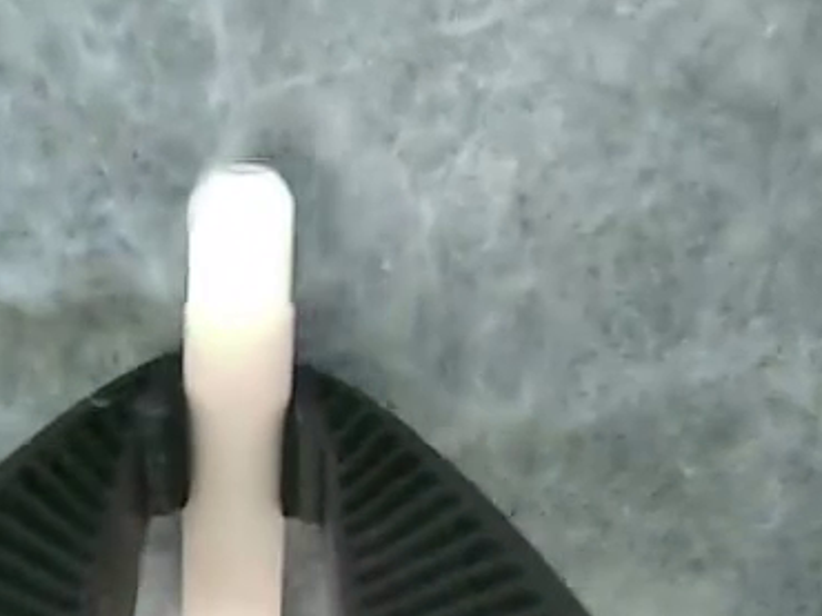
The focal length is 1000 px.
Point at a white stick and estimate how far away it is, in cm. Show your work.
Pixel: (238, 343)
Endpoints: (191, 464), (278, 465)
Size in pixels = √((278 - 191)² + (465 - 464)²) = 87 px
Real size ≈ 1.0 cm
Depth = focal length × real size / size in pixels = 1000 × 1.0 / 87 = 11.5 cm
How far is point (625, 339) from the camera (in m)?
0.125
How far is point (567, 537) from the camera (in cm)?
13.1
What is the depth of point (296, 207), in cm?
12.3
